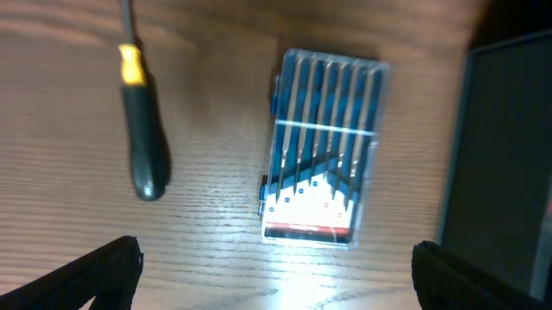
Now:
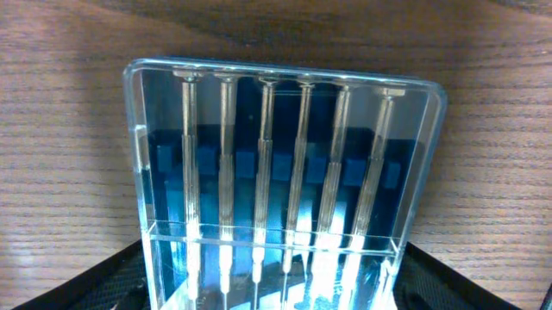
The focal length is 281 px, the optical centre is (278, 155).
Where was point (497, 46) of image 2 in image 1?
[405, 61]
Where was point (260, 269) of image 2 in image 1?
[318, 145]
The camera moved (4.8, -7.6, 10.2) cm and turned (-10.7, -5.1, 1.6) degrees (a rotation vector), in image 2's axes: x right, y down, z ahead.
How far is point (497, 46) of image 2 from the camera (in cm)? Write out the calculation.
Same point in image 1: (405, 61)
Lens distortion: small
With the camera's turn undone = (405, 61) rotated by (10.7, 5.1, -1.6) degrees = (446, -13)
Parallax in y = -13 - 46 = -59 px
Pixels from centre = -13 - 155 = -168 px
Depth = (focal length * move down - pixels from centre * move ahead) / parallax = (281 * (-7.6) - (-168) * 10.2) / (-59) = (-2135.6 - (-1713.6)) / (-59) = -422 / (-59) = 7.2 cm
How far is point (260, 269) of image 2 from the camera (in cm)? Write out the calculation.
Same point in image 1: (318, 145)
Lens distortion: small
With the camera's turn undone = (318, 145) rotated by (10.7, 5.1, -1.6) degrees = (344, 89)
Parallax in y = 89 - 269 = -180 px
Pixels from centre = 89 - 155 = -66 px
Depth = (focal length * move down - pixels from centre * move ahead) / parallax = (281 * (-7.6) - (-66) * 10.2) / (-180) = (-2135.6 - (-673.2)) / (-180) = -1462.4 / (-180) = 8.1 cm
